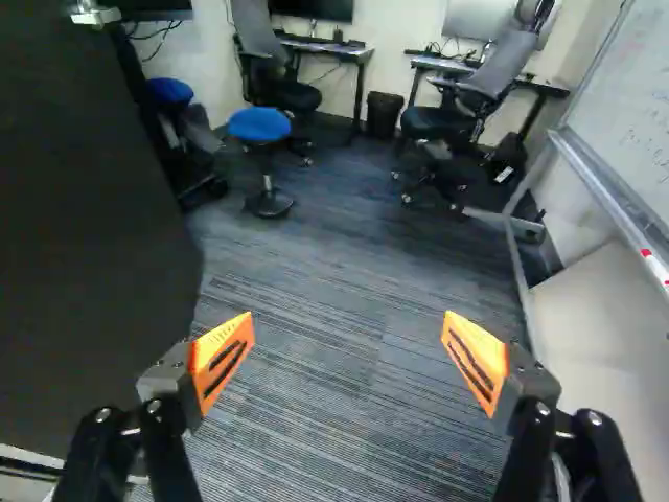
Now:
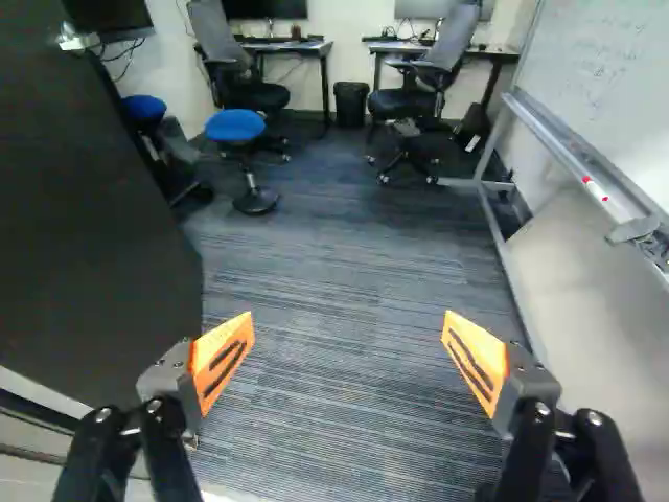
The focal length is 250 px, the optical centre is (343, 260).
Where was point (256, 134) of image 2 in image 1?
[279, 136]
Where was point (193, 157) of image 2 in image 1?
[214, 148]
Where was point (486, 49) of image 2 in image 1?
[533, 79]
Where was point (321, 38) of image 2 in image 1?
[362, 44]
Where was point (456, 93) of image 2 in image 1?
[495, 120]
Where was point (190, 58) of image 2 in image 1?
[227, 46]
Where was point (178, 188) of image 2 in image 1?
[192, 179]
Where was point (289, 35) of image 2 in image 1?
[330, 37]
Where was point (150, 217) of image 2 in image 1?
[148, 214]
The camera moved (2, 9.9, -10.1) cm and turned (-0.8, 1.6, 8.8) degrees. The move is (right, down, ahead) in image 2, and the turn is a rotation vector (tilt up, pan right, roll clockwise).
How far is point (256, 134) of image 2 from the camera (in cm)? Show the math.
Match in image 1: (279, 136)
Lens distortion: small
Without the rotation = (279, 136) rotated by (0.8, -1.6, -8.8) degrees = (252, 143)
Shift in y = 143 - 134 = 9 px, too small to triangulate
Depth by eye ≈ 136.5 cm
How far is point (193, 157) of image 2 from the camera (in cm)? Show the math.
Match in image 1: (214, 148)
Lens distortion: small
Without the rotation = (214, 148) rotated by (0.8, -1.6, -8.8) degrees = (188, 164)
Shift in y = 164 - 157 = 7 px, too small to triangulate
Depth by eye ≈ 226.2 cm
